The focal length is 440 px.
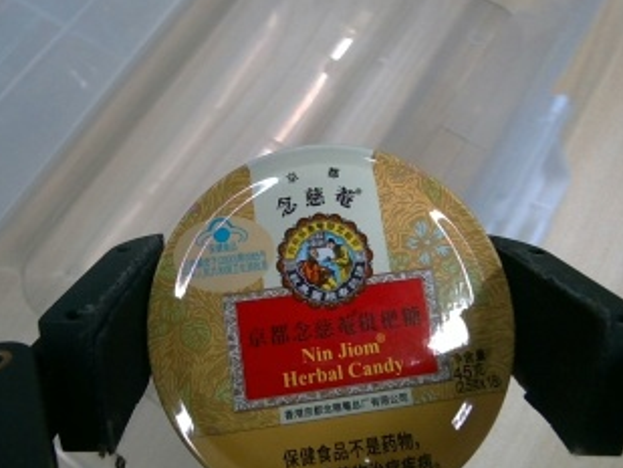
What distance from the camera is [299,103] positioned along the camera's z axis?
0.260m

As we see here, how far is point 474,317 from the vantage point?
82 millimetres

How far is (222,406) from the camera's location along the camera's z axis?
2.99 inches

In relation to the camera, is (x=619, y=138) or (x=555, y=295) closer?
(x=555, y=295)

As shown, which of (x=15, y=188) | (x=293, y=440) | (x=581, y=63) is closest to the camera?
(x=293, y=440)

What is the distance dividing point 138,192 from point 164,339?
188 millimetres

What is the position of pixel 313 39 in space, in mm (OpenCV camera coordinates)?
(1, -120, 271)

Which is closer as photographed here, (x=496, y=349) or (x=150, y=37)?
(x=496, y=349)

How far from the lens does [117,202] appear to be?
0.243m

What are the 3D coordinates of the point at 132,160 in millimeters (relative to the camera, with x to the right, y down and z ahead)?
(-105, -43, 250)

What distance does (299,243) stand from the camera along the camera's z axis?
80 mm

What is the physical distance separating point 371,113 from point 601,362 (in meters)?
0.210

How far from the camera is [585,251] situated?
9.49 inches

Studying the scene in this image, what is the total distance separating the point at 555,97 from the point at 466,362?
23.7 cm

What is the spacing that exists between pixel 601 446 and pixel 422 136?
8.08 inches

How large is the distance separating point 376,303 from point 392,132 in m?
0.193

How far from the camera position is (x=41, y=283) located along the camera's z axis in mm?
232

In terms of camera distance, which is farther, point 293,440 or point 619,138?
point 619,138

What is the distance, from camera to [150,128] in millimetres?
255

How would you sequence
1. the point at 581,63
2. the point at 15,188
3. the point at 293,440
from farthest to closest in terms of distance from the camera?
the point at 581,63
the point at 15,188
the point at 293,440

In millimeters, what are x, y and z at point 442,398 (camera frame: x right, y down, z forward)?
(23, 29, 80)

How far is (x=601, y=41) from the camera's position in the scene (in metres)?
0.272

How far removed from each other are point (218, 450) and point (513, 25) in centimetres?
29.4
